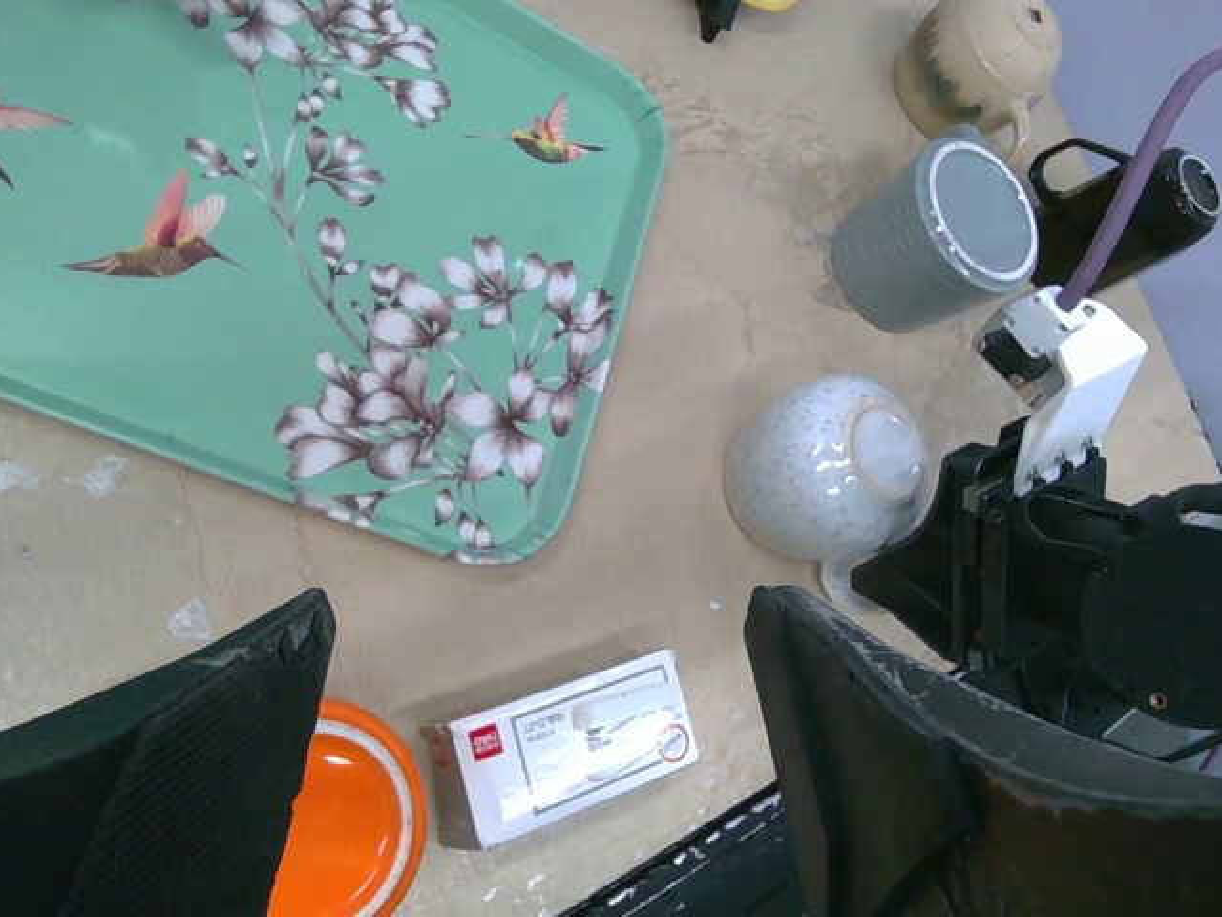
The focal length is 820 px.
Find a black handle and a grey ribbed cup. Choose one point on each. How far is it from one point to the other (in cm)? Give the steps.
Black handle: pixel (1085, 144), depth ≈ 60.4 cm
Grey ribbed cup: pixel (934, 249), depth ≈ 47.1 cm
Gap in the image plane ≈ 20.3 cm
Depth gap = 60.4 - 47.1 = 13.3 cm
Total distance = sqrt(gap in the image plane^2 + depth gap^2) = sqrt(20.3^2 + 13.3^2) = 24.3 cm
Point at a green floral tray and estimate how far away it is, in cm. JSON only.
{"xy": [247, 228], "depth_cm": 37.4}
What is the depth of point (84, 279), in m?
0.339
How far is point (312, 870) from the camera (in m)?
0.255
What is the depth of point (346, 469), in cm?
36.8
